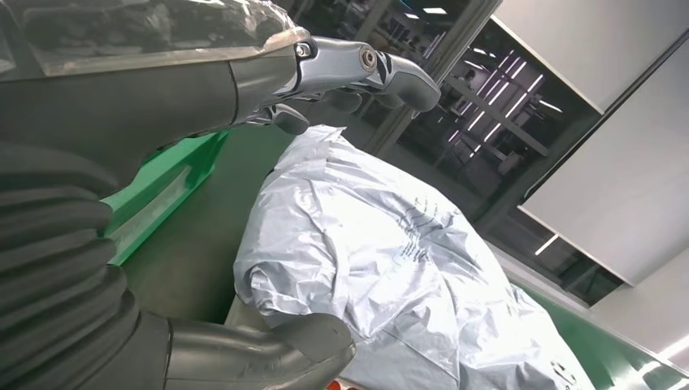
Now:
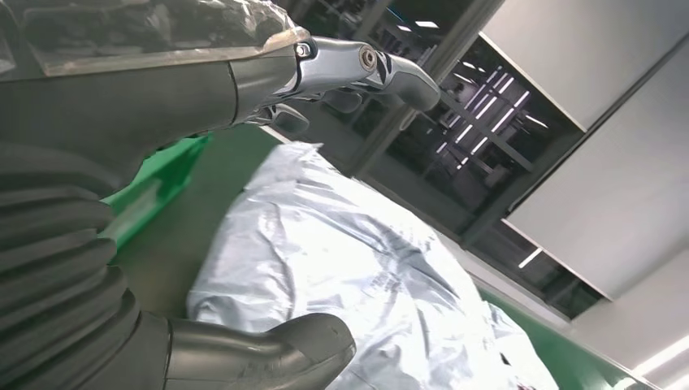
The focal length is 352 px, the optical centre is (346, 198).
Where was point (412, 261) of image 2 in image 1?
[433, 236]
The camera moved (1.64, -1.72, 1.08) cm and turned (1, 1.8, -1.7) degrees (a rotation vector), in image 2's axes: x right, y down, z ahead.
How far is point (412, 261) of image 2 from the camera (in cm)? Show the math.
Match in image 1: (433, 236)
Lens distortion: small
Corrected for the turn = (433, 236) rotated by (-1, -1.8, 1.7) degrees = (420, 244)
Disparity in y = 244 − 261 = -17 px
Pixels from centre = 244 − 198 = 46 px
Depth = (focal length × move down − pixels from centre × move ahead) ÷ disparity = (352 × (-1.72) − 46 × 1.08) ÷ (-17) = (-605.44 − 49.68) ÷ (-17) = -655.12 ÷ (-17) = 38.5 cm
